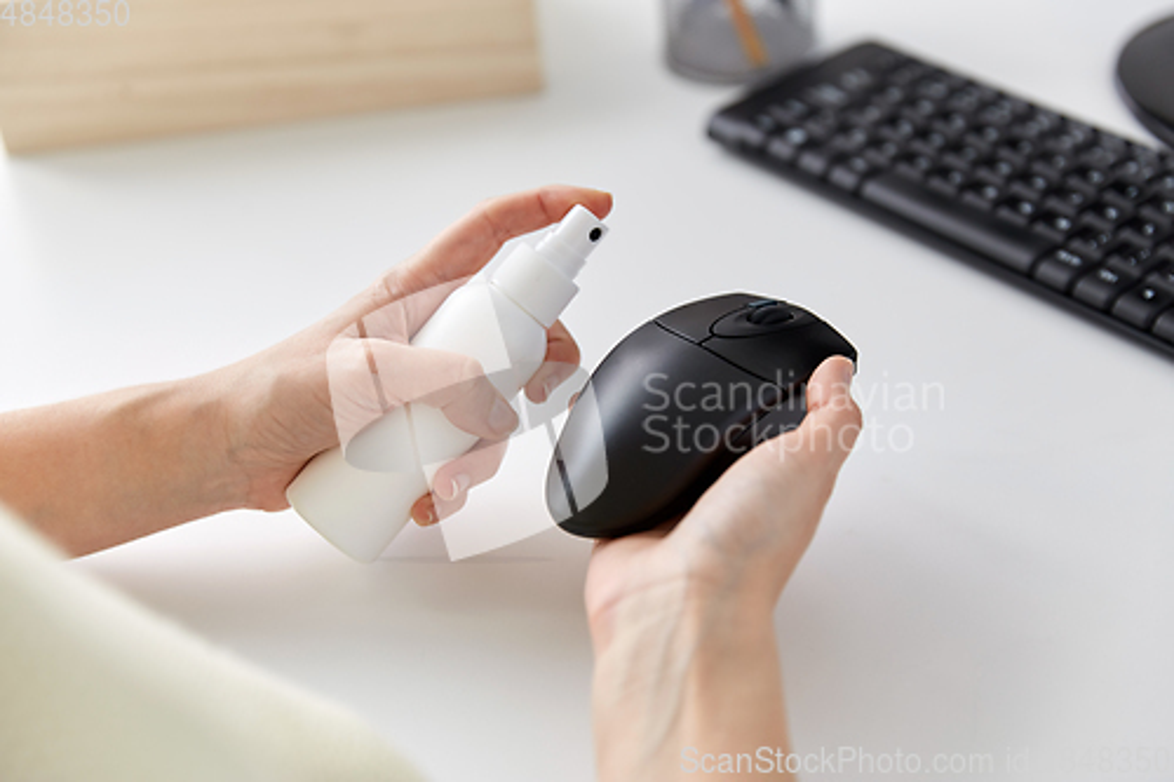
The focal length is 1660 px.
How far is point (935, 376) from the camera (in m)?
0.609
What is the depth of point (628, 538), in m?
0.517
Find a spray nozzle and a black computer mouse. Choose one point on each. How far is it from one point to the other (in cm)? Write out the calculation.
Spray nozzle: pixel (574, 240), depth ≈ 54.2 cm
Black computer mouse: pixel (682, 409), depth ≈ 51.2 cm
Offset across the image ≈ 6.4 cm
Depth offset = 54.2 − 51.2 = 3.0 cm
Straight-line distance = √(offset across the image² + depth offset²) = √(6.4² + 3.0²) = 7.1 cm
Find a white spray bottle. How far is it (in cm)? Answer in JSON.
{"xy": [423, 433], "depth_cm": 53.4}
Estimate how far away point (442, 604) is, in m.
0.537
